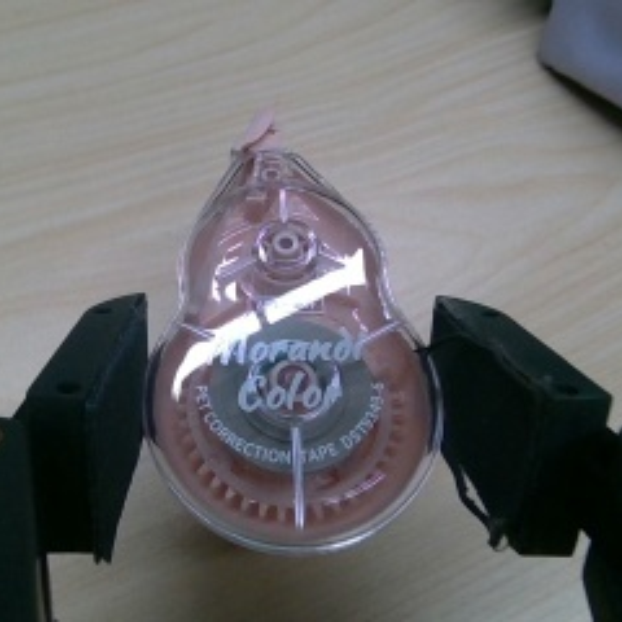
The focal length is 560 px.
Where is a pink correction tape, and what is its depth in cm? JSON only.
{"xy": [294, 413], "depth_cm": 7.7}
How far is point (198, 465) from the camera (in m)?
0.080
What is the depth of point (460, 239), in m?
0.176
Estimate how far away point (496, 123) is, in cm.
20.7
